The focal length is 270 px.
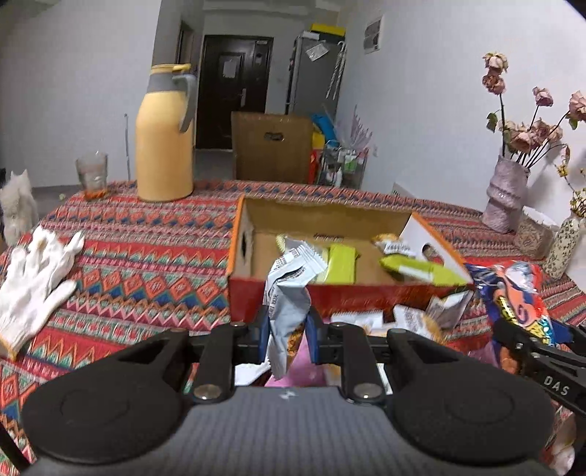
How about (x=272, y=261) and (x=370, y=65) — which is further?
(x=370, y=65)

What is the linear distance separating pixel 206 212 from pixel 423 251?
16.92 inches

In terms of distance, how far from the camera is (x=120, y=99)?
207.8 cm

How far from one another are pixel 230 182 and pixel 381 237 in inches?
17.04

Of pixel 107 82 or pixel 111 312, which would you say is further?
pixel 107 82

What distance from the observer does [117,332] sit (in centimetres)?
25.3

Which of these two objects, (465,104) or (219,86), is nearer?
(465,104)

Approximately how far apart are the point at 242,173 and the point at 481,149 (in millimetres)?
1080

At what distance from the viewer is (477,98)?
2.892 ft

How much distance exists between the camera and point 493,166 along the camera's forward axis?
2.786ft

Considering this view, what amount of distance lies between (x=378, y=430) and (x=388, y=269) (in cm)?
41.9

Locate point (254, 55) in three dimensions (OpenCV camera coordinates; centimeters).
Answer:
(-58.6, -324.6, 385.2)

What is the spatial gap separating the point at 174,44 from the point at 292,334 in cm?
361.4

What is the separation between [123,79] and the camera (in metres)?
1.981

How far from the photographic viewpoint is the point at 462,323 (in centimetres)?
33.1

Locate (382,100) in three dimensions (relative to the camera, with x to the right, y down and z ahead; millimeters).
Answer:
(719, -1101, 1791)

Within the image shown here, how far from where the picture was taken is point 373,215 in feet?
1.614

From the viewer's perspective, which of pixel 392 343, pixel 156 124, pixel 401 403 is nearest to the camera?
pixel 401 403

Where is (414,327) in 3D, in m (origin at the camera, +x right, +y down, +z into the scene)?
(0.129, 0.085, 0.253)

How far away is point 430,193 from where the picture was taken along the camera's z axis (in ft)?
4.317

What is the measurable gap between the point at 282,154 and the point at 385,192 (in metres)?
0.923

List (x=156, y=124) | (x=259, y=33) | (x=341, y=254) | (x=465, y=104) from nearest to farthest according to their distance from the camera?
(x=341, y=254), (x=156, y=124), (x=465, y=104), (x=259, y=33)

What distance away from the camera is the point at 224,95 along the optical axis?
4.172m
